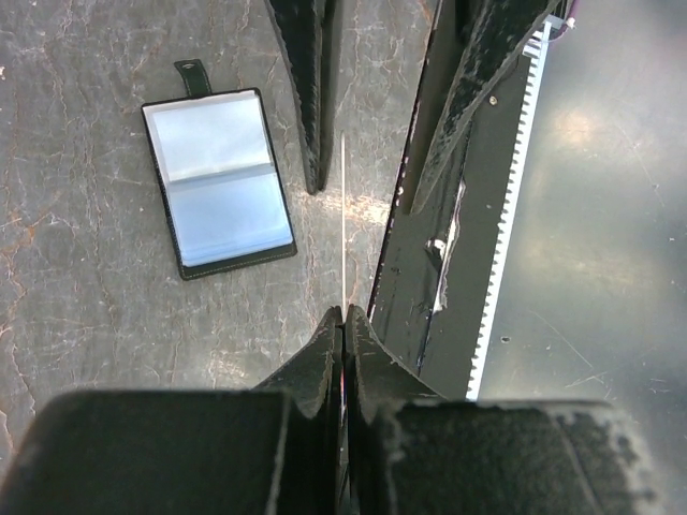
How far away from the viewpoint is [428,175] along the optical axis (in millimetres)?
112

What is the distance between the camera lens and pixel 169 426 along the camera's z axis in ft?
0.104

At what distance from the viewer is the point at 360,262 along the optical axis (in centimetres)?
40.4

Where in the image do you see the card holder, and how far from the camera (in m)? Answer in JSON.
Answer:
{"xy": [220, 182], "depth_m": 0.369}

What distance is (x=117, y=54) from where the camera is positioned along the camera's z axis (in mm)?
363

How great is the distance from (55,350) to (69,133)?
18.2 cm

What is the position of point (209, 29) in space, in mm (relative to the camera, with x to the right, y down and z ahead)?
(-128, -210, 381)

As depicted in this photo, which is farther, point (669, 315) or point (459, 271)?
point (669, 315)

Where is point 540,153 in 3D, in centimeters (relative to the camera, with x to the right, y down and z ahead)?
(20.4, -11.2, 44.8)

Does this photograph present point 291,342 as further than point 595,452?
Yes

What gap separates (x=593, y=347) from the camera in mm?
452

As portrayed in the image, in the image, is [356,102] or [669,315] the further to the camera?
[669,315]

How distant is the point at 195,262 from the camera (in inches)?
14.31

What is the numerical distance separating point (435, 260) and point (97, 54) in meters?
0.356

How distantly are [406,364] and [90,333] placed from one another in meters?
0.282

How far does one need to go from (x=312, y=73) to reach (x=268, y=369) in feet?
1.081

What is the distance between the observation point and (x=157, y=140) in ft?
1.172

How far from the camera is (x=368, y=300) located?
405 millimetres
